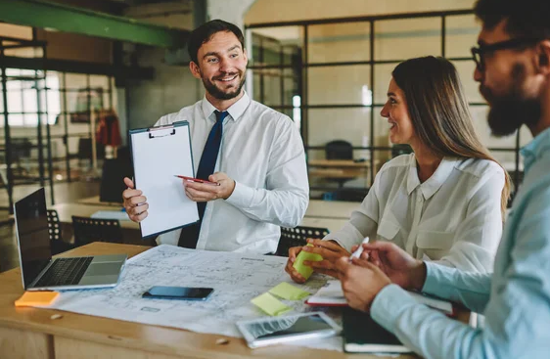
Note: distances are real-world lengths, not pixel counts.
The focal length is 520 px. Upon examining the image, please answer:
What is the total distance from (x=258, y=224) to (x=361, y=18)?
6.73m

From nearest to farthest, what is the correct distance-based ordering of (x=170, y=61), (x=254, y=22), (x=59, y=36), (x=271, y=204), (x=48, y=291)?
(x=48, y=291) < (x=271, y=204) < (x=170, y=61) < (x=254, y=22) < (x=59, y=36)

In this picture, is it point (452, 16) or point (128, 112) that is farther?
point (128, 112)

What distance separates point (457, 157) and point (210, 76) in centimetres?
127

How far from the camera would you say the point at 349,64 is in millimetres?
8203

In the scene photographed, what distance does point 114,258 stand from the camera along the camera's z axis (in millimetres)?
2135

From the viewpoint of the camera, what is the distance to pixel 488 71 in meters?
1.20

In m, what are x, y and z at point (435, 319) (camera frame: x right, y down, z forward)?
(0.37, 0.32, 1.20)

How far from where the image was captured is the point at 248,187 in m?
2.33

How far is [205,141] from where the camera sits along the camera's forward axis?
2680 mm

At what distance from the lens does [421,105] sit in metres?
1.94

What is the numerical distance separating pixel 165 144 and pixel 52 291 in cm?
74

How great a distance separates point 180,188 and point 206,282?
21.8 inches

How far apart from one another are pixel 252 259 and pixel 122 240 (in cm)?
278

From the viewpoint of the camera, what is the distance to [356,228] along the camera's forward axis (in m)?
2.22

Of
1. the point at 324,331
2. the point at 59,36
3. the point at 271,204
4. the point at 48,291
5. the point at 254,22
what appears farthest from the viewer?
the point at 59,36

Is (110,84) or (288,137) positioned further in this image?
(110,84)

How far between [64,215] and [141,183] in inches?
133

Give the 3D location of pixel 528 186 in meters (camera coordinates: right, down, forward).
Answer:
(0.54, 0.01, 1.11)

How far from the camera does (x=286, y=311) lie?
1.56m

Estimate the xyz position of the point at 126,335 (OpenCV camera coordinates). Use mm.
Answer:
(-407, 427, 1428)

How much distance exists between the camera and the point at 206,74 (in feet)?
8.53

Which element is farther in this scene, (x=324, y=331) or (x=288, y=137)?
(x=288, y=137)
